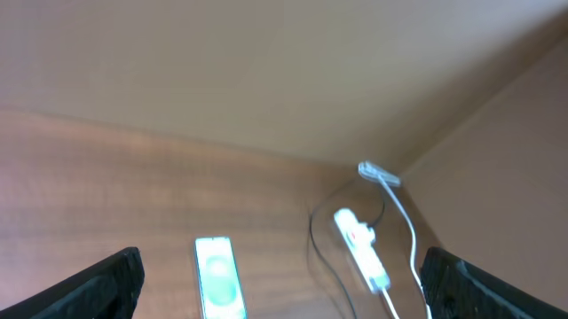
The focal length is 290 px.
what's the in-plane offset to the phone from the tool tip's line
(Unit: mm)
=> 111 millimetres to the left and 331 millimetres down in the end effector's frame.
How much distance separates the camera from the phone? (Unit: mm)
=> 489 millimetres, roughly.
